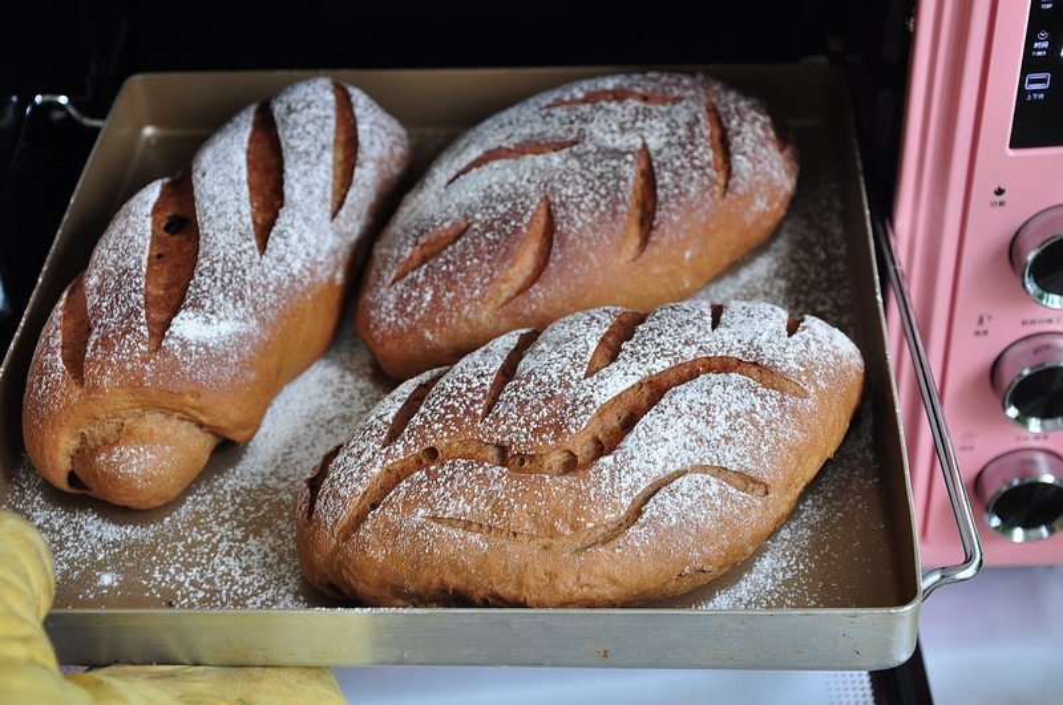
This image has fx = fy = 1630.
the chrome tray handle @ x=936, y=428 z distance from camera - 0.672m
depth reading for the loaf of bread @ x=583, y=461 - 0.685m
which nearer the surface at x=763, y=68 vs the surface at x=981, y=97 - the surface at x=981, y=97
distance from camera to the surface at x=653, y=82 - 0.851m
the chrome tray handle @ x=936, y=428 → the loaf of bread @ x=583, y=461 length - 0.146m
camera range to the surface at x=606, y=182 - 0.797m
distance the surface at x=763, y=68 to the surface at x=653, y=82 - 0.066m
